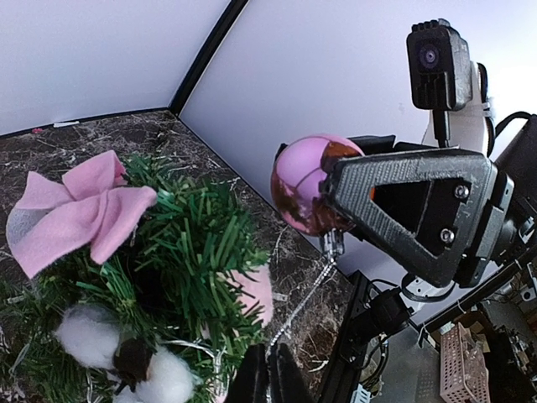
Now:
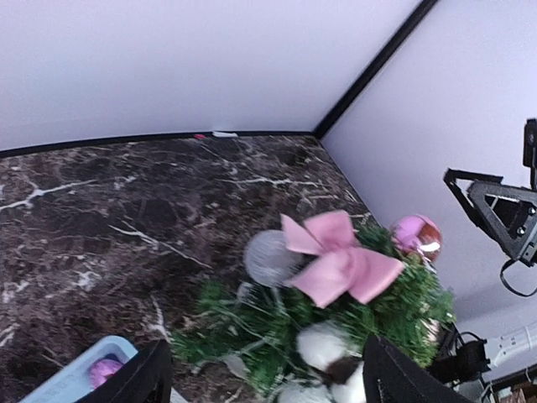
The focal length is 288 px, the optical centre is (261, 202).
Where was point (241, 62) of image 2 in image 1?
[65, 40]
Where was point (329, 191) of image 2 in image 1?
[186, 162]
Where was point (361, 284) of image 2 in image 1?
[104, 235]
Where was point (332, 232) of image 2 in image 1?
[94, 180]
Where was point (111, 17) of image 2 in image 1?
out of view
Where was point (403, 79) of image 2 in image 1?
[254, 31]
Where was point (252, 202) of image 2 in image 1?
hidden
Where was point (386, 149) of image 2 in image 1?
[246, 108]
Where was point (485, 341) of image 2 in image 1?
[399, 285]
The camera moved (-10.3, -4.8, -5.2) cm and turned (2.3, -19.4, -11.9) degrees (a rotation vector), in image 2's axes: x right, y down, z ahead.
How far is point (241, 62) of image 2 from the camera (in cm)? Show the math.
In image 1: (65, 40)
Lens distortion: too large to triangulate
Depth ≈ 53.2 cm
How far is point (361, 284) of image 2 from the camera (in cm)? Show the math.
In image 1: (104, 235)
Lens distortion: too large to triangulate
Depth ≈ 19.0 cm
